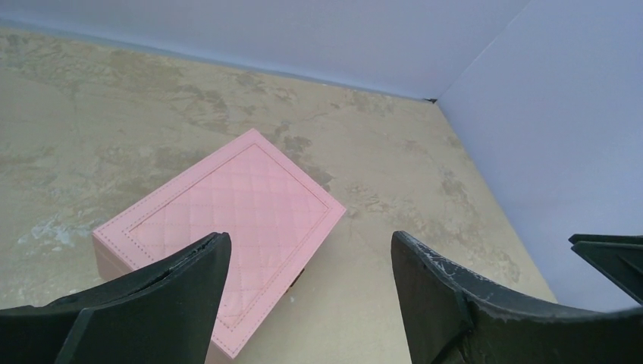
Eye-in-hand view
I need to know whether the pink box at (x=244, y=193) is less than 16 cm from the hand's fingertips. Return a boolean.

false

